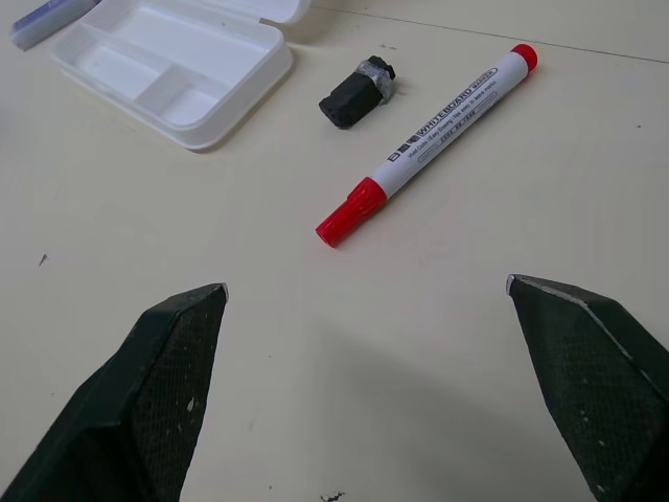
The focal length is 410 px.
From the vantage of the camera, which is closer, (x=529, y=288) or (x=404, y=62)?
(x=529, y=288)

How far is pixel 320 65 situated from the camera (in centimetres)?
24.2

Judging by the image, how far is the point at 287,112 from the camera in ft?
0.761

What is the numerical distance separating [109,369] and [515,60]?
20.3 centimetres

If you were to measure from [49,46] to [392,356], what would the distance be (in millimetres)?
405

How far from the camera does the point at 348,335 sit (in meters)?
0.158

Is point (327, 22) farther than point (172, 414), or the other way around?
point (327, 22)

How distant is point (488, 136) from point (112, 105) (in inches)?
9.63

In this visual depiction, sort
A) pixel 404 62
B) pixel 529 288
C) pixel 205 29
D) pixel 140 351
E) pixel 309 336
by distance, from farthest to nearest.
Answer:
1. pixel 205 29
2. pixel 404 62
3. pixel 309 336
4. pixel 529 288
5. pixel 140 351

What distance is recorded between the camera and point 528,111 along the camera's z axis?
19.1 cm

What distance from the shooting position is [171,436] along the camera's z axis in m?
0.067

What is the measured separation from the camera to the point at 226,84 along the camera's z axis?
9.79 inches

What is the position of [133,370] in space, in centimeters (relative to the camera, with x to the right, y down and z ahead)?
(-2.9, 1.8, 6.1)

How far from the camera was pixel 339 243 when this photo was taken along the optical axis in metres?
0.184

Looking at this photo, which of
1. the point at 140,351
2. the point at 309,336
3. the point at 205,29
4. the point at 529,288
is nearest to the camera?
the point at 140,351

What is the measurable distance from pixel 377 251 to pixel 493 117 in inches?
3.42

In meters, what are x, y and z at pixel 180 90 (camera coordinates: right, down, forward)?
(-0.095, -0.102, 0.261)

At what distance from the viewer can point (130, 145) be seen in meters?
0.253

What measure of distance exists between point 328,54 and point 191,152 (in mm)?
100

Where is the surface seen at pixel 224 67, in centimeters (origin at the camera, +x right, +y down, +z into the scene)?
(-6.7, -11.6, 26.1)

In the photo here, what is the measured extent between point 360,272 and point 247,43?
18.3 centimetres

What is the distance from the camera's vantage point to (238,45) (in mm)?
268

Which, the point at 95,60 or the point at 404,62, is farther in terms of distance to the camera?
the point at 95,60
